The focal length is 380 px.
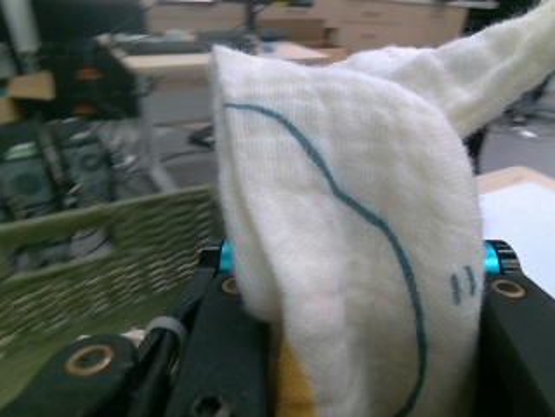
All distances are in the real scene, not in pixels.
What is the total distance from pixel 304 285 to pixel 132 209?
0.300m

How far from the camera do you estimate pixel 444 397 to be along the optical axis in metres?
0.066

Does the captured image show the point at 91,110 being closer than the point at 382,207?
No

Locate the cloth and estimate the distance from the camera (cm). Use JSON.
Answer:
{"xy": [352, 252], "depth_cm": 6.6}

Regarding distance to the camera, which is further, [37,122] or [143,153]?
[143,153]

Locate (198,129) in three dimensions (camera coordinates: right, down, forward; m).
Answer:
(-0.505, -0.514, 2.505)

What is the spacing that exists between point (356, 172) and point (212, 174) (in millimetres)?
1988

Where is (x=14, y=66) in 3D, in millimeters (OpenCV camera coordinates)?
(-1595, -865, 2445)

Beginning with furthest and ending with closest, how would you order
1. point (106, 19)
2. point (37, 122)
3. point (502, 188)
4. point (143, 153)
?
point (106, 19), point (143, 153), point (37, 122), point (502, 188)

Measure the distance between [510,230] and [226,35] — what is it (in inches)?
60.91

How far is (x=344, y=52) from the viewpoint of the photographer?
2.395m

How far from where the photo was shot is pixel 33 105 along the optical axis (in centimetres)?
216.4

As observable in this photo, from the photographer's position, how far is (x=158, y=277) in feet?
1.252

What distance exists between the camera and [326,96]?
0.223ft

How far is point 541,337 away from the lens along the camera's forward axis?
0.187 feet

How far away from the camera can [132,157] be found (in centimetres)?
209.4

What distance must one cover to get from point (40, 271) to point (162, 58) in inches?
49.43

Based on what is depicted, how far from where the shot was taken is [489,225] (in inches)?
20.96
